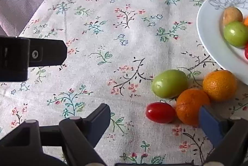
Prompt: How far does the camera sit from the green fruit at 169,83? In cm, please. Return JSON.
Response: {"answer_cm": 19.0}

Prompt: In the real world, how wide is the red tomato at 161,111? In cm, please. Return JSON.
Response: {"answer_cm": 1.9}

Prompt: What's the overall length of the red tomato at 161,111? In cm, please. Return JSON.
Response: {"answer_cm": 2.8}

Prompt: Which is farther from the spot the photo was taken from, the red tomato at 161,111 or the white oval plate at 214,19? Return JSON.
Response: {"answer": "white oval plate"}

